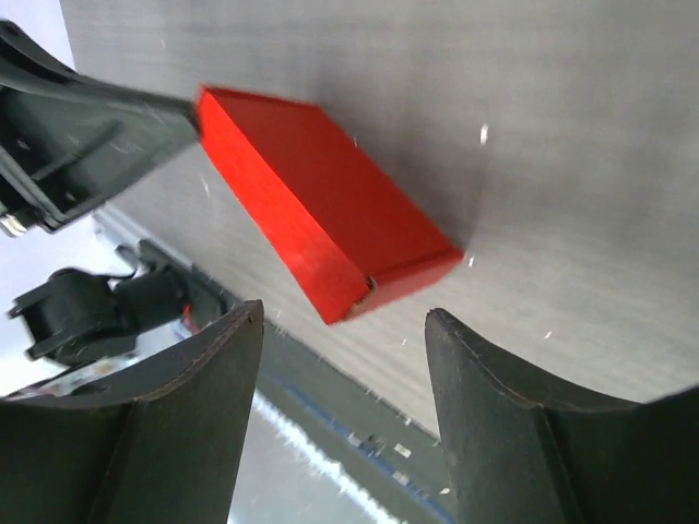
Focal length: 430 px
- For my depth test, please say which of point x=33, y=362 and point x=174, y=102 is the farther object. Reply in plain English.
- I think point x=33, y=362.
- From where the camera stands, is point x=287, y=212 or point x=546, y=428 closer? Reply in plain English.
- The nearer one is point x=546, y=428.
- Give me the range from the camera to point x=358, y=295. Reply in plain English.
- Depth: 158mm.
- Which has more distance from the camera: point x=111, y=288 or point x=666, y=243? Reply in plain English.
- Point x=111, y=288 is the farther one.
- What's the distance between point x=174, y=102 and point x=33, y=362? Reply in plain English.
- 311mm or so.
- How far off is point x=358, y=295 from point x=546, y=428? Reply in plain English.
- About 103mm.
